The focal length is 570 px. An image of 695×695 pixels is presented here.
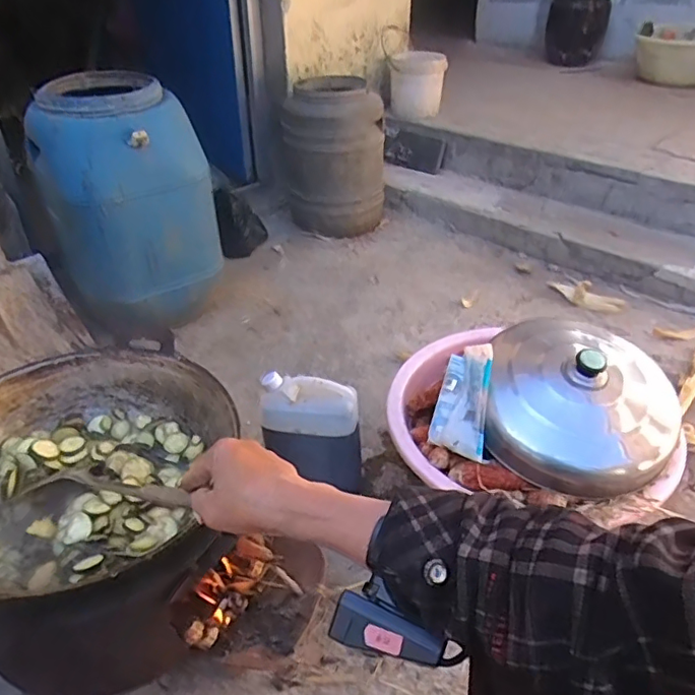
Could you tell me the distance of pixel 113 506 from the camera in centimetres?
59.9

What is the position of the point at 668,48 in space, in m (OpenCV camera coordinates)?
(1.271, -1.186, 2.272)

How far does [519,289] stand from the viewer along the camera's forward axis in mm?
1560

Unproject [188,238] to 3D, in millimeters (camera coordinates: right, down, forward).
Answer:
(-353, -243, 1273)

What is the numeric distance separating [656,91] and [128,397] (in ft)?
7.575

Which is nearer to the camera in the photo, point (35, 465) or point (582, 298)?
point (35, 465)

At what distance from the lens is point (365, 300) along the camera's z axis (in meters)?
1.510

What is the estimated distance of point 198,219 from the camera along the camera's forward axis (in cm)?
127.6

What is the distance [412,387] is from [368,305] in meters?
0.516

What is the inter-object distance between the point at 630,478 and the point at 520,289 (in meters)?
0.854

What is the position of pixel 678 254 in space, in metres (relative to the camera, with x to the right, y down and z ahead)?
(0.875, -0.246, 1.517)

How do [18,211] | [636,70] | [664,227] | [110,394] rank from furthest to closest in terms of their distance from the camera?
[636,70]
[664,227]
[18,211]
[110,394]

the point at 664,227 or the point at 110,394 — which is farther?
the point at 664,227

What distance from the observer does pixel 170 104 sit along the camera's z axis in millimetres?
1193

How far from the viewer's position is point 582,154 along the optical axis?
68.84 inches

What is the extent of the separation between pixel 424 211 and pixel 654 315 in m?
0.788

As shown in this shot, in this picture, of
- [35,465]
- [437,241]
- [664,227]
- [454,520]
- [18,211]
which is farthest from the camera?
[437,241]

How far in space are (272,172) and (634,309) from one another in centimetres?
124.5

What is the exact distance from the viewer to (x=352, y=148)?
164.2cm

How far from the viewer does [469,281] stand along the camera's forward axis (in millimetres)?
1601

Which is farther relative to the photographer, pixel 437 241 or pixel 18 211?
pixel 437 241

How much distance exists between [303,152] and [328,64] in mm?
403

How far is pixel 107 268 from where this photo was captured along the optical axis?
48.01 inches
